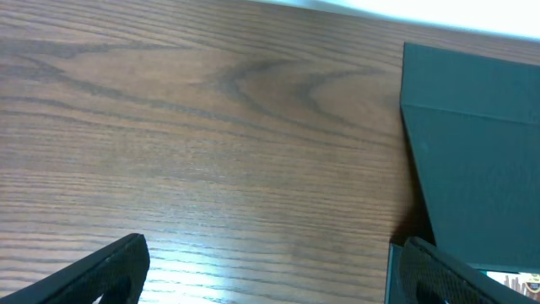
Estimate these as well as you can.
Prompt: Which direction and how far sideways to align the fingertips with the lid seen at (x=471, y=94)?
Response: 9.8 in to the right

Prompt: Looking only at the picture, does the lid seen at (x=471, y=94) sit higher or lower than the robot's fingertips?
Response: higher

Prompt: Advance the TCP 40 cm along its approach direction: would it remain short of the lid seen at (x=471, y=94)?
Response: no

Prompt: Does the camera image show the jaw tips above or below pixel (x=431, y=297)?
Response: above

